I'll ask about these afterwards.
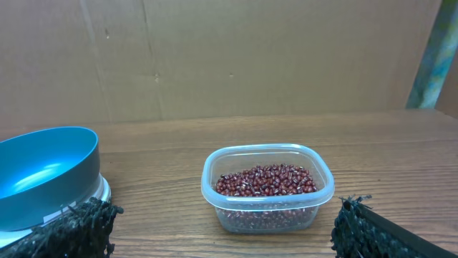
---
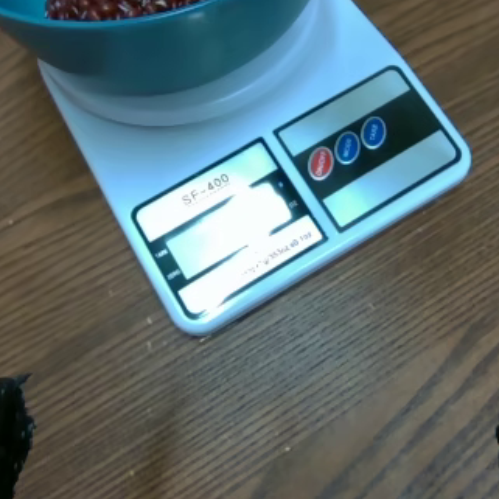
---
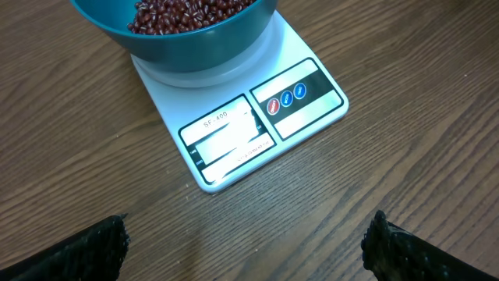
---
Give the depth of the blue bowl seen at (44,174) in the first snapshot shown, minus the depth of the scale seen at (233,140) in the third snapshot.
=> 13.9cm.
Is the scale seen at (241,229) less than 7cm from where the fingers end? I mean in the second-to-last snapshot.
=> No.
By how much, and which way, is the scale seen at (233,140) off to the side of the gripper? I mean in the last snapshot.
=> Left by 1.4cm.
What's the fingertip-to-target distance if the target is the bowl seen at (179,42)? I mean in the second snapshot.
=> 12.5cm.
